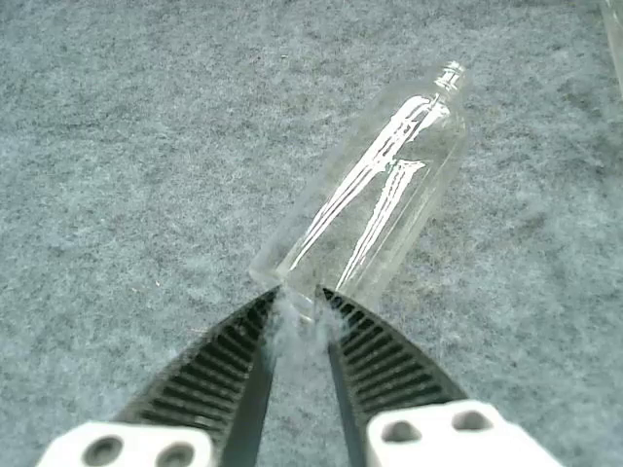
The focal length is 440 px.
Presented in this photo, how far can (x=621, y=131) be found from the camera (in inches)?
7.13

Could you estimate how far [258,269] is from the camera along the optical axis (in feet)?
0.565

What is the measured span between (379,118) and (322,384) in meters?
0.113

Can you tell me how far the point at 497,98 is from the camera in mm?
192

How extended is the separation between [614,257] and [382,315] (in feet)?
0.291

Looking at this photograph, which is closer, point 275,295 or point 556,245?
point 275,295

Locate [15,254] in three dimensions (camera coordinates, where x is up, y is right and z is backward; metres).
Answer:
(-0.009, -0.123, -0.184)

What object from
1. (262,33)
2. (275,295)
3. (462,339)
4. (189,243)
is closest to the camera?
(275,295)

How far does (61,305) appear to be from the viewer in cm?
17.3

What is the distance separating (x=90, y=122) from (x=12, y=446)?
137 mm

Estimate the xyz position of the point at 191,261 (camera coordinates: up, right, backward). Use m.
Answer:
(-0.011, -0.048, -0.176)

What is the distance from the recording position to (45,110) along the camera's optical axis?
21.0cm

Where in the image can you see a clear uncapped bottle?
(375, 191)

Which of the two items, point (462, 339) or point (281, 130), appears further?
point (281, 130)

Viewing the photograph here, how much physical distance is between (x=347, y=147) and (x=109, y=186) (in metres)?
0.104

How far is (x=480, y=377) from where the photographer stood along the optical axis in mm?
151

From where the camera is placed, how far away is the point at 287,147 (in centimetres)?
19.1

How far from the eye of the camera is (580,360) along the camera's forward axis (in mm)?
151
